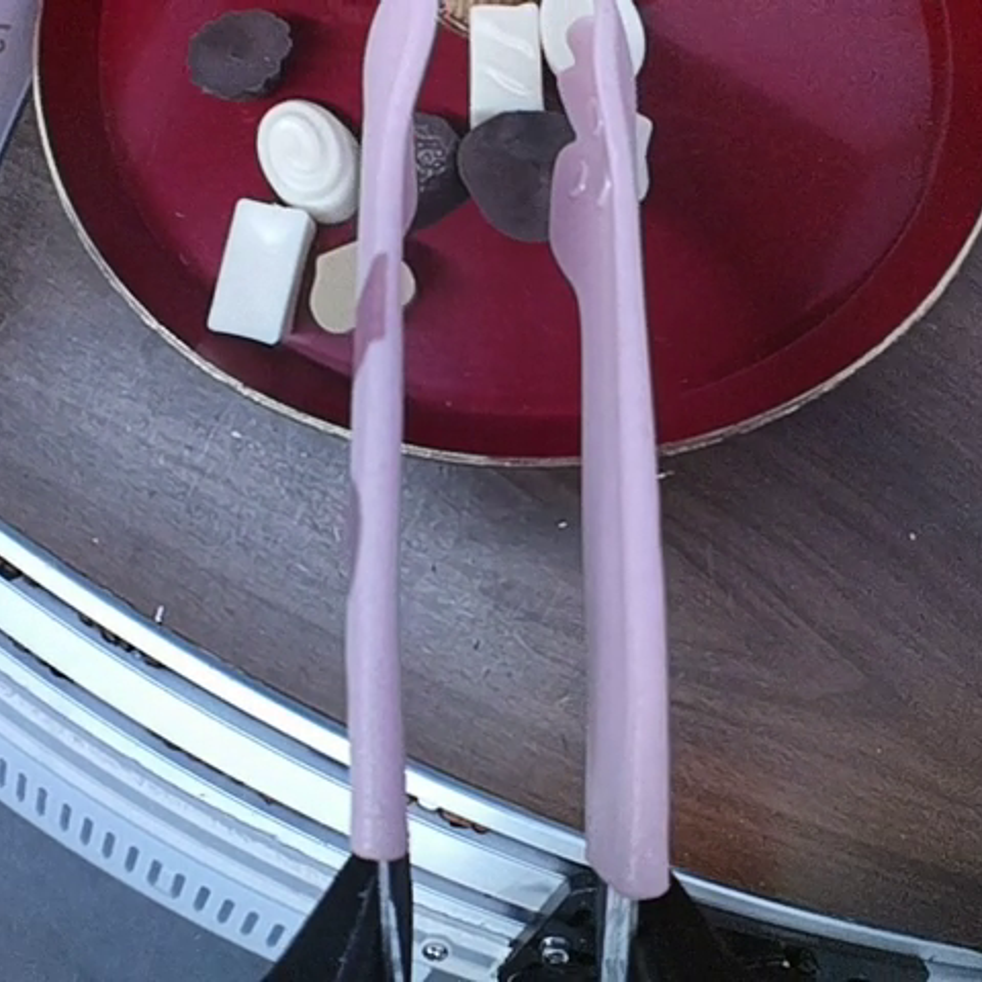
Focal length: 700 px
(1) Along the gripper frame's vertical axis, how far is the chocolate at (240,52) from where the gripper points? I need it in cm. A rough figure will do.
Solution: up by 13 centimeters
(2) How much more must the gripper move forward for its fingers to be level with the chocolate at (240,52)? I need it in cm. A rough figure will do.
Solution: 13 centimeters
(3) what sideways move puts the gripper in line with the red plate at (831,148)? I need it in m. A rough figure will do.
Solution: right by 0.10 meters
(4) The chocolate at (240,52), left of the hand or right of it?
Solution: left
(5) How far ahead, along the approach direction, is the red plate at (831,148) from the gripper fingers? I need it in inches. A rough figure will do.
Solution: 5 inches
